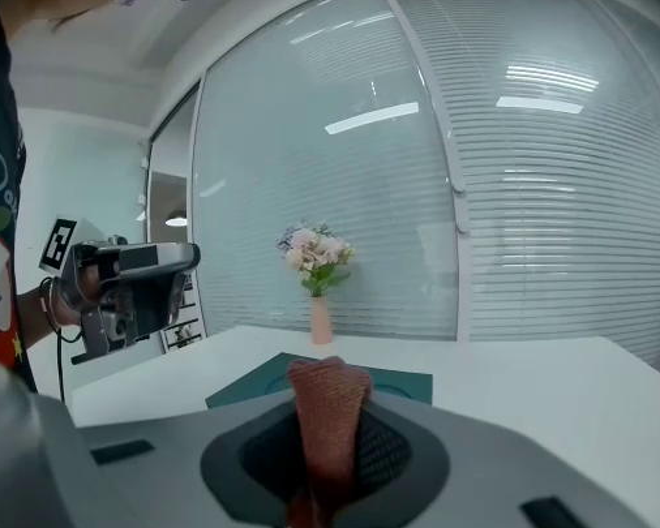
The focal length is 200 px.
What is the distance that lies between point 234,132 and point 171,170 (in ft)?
5.189

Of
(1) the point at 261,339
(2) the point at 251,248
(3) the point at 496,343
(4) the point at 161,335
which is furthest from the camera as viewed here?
(4) the point at 161,335

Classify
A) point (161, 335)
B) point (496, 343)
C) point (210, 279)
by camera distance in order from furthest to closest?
point (161, 335) > point (210, 279) > point (496, 343)

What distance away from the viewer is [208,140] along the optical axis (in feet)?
2.795

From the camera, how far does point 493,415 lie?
0.579 ft

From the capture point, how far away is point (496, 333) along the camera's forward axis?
38.5 centimetres

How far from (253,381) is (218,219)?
2.582 ft

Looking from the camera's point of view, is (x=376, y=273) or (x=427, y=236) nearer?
(x=427, y=236)

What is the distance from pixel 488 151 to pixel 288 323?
2.581ft

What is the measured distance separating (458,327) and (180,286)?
0.566m

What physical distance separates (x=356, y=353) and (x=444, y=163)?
52.2 cm

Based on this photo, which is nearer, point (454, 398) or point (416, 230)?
point (454, 398)

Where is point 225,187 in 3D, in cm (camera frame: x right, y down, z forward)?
(-45.3, -34.3, 78.5)

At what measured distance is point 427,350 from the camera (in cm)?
40.5

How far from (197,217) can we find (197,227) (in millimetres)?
53

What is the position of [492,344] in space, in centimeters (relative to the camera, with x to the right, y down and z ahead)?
(39.7, 18.6, 37.0)

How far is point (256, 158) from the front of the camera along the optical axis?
2.306 feet

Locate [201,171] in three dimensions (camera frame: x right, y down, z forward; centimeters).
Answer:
(-64.7, -48.6, 87.0)

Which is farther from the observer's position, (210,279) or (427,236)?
(210,279)

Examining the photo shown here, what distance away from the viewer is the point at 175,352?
18.71 inches

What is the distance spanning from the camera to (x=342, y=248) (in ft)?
1.486

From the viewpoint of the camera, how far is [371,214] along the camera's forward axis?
52.9cm

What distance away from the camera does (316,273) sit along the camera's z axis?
0.451 m
